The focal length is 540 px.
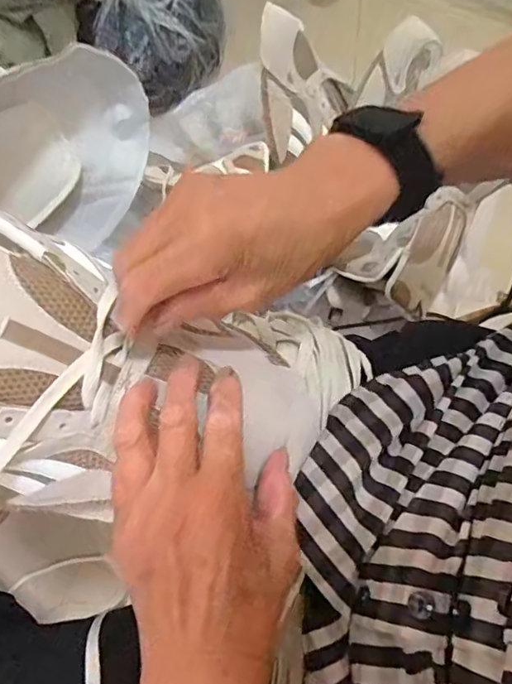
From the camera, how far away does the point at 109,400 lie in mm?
292

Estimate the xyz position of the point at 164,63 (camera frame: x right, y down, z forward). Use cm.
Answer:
(-15.2, -45.3, 89.3)

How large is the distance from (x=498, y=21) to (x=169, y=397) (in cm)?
110.6

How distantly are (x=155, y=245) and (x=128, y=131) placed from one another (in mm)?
284

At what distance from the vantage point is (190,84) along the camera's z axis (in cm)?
92.1

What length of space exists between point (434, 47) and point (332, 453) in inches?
19.80

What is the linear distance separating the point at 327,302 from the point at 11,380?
416 mm

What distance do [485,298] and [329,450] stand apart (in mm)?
646

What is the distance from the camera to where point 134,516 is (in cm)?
23.5

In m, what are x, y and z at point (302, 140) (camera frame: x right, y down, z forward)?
(0.048, -0.217, 0.600)

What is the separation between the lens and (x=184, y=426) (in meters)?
0.247

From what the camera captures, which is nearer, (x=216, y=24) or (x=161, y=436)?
(x=161, y=436)

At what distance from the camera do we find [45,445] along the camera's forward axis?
0.282 meters

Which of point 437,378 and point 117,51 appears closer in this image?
point 437,378

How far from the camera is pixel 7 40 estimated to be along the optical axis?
85.5cm

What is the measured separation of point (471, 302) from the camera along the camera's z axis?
0.856 meters

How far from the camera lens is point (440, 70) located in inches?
22.63

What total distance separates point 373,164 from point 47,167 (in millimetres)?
288

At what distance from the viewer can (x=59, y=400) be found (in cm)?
28.1

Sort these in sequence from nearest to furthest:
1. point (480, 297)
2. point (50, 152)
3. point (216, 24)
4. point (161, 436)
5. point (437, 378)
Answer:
point (161, 436), point (437, 378), point (50, 152), point (480, 297), point (216, 24)

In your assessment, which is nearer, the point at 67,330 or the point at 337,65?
the point at 67,330

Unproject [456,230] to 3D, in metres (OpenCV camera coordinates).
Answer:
(0.196, -0.109, 0.556)

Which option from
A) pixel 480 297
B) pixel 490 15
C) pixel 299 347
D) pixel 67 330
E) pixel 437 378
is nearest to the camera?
pixel 67 330
